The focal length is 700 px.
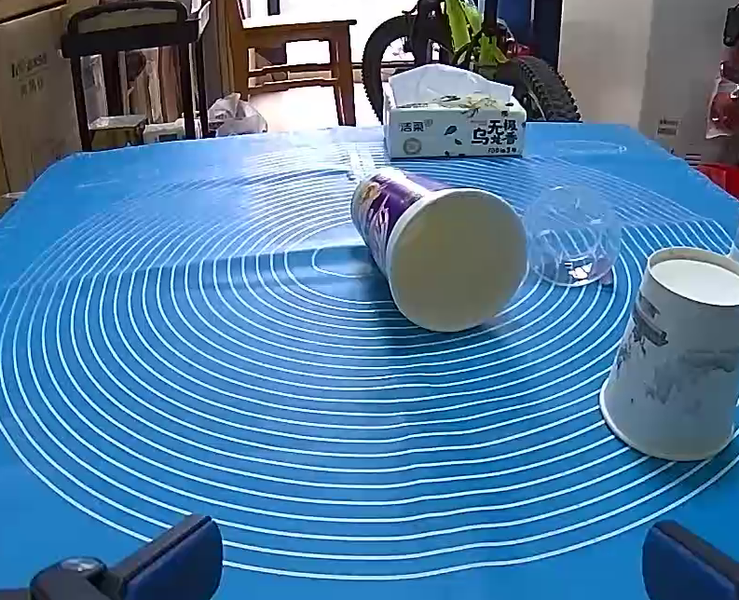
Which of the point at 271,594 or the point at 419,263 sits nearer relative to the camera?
the point at 271,594

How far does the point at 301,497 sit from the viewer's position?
283mm

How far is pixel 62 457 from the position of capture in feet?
1.01

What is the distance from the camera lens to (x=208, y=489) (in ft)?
0.95

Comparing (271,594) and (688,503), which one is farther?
(688,503)

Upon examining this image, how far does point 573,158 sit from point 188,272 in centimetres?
41.1

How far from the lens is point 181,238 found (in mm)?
526

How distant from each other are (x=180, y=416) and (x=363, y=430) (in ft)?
0.30

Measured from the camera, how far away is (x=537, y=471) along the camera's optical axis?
0.950ft

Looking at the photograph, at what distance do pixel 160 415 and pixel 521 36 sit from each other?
2244mm

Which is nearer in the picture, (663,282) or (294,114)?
(663,282)

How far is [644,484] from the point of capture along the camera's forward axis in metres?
0.28

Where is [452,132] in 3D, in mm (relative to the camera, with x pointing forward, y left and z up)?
(663, -79, 164)

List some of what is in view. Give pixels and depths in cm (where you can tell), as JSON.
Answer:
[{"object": "white printed cup", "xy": [681, 353], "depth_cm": 27.2}, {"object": "clear plastic cup", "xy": [574, 237]}, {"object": "tissue box", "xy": [456, 125], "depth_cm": 66.0}, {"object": "blue mat", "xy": [157, 386], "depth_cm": 35.7}, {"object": "white appliance", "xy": [651, 13], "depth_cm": 141.9}, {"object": "bicycle", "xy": [446, 4], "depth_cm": 152.6}]

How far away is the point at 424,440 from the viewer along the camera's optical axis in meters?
0.31

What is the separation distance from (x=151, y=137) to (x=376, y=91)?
1098 mm

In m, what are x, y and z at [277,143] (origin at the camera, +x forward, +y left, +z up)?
(0.742, 0.102, 0.170)

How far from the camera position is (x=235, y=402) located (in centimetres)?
34.3
